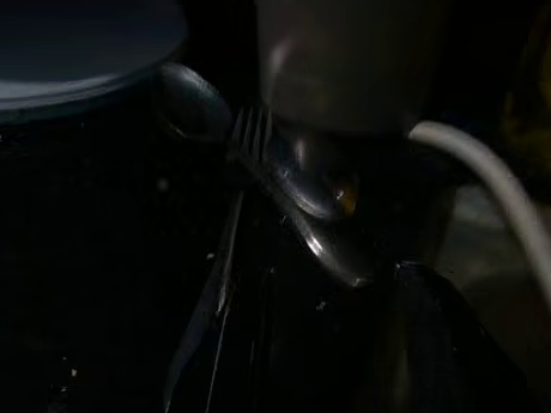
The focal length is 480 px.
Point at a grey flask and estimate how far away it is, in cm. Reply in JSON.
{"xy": [351, 17], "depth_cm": 24.2}
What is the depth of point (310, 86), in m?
0.27
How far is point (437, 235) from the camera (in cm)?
22.8
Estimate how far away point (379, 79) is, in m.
0.26
